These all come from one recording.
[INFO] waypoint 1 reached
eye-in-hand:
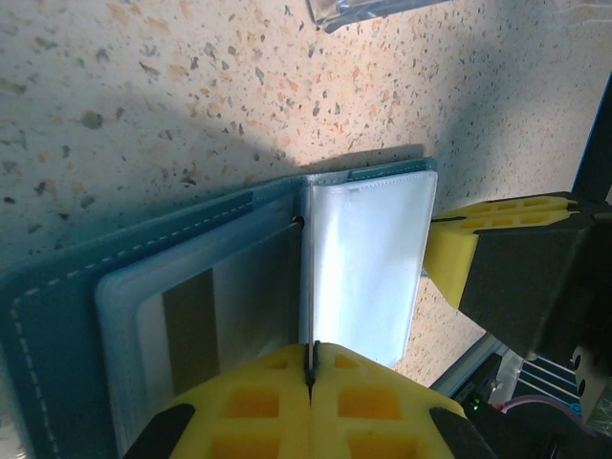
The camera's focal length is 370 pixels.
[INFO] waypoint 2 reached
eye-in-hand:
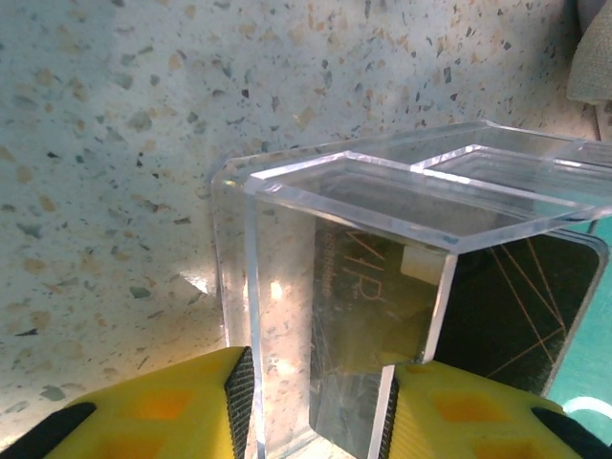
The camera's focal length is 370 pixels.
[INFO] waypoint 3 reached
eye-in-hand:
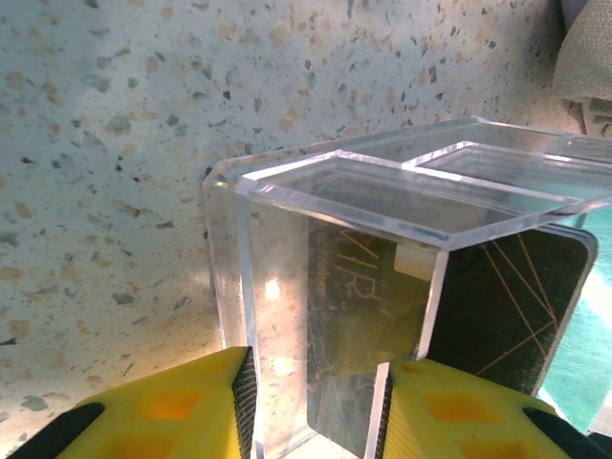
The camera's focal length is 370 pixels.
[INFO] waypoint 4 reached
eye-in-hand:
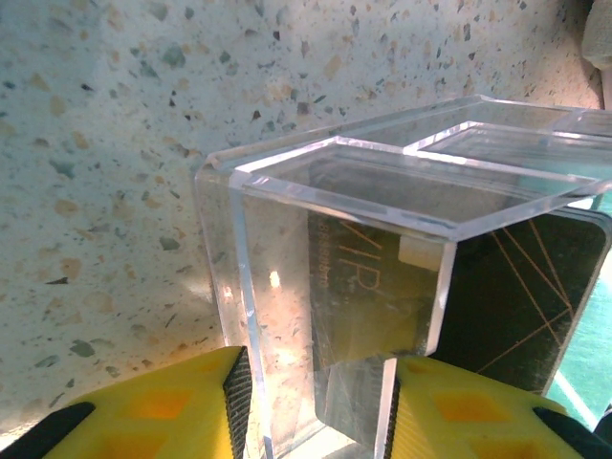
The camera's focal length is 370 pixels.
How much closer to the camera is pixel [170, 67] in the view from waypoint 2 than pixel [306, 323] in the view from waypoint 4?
0.040 m.
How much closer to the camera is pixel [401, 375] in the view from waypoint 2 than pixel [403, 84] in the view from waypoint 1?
0.070 m.
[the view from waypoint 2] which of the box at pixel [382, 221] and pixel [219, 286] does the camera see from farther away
Pixel [219, 286].
